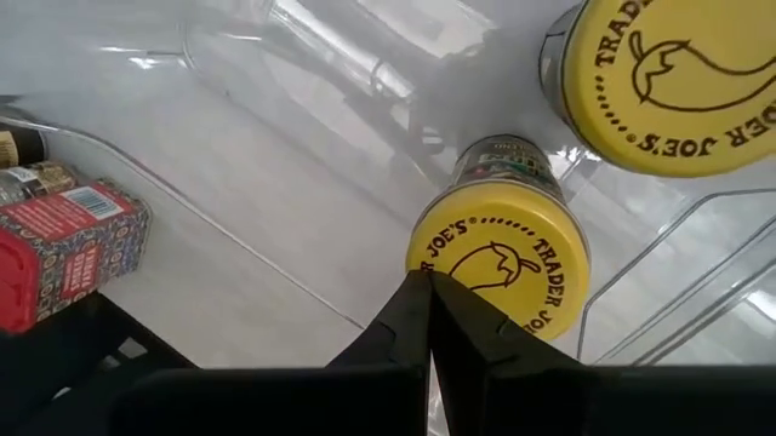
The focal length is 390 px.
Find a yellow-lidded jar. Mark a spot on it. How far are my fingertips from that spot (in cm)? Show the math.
Where the fingertips would meet: pixel (432, 285), depth ≈ 10.9 cm
Yellow-lidded jar: pixel (500, 263), depth ≈ 10.4 cm
Forward = object depth - fingertip depth = 10.4 - 10.9 = -0.5 cm
Right of the fingertips ≈ 1.7 cm
Down from the fingertips ≈ -0.7 cm
Straight-line distance = √(forward² + right² + down²) = √((-0.5)² + 1.7² + (-0.7)²) = 1.9 cm
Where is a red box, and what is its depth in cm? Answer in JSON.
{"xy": [67, 242], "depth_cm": 22.7}
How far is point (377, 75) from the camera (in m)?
0.202
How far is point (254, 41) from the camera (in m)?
0.208
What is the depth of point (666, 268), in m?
0.206
